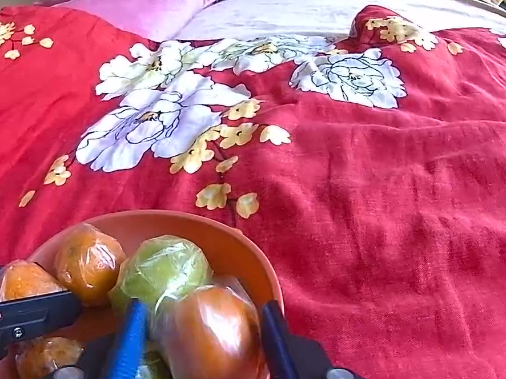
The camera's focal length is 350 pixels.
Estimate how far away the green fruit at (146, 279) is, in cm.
15.2
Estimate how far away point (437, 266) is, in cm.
13.0
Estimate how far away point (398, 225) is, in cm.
15.4
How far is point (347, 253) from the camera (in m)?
0.154
